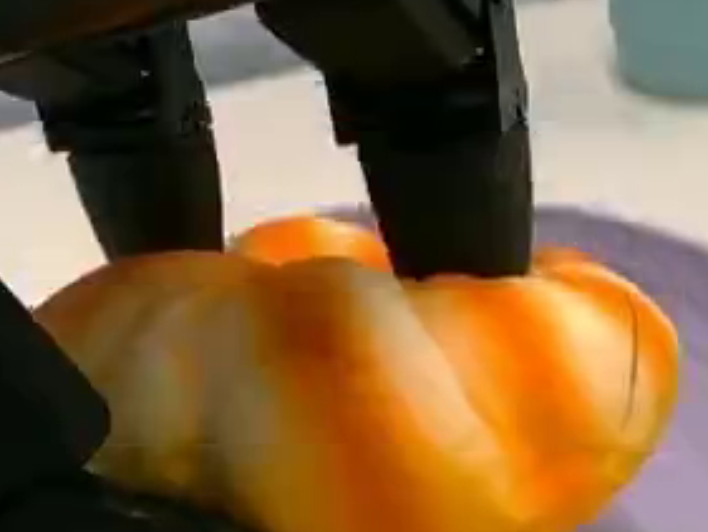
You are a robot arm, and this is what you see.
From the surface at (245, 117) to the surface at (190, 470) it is 0.295 m.
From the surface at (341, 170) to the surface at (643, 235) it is 0.141 m.
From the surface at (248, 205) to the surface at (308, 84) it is 0.096 m.
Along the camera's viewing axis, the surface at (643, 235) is 0.248 m out.
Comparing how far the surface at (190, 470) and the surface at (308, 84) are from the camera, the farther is the surface at (308, 84).
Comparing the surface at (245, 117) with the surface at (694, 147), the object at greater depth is the surface at (245, 117).
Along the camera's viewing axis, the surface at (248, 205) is 0.349 m out.
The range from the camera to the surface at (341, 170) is 0.362 m.
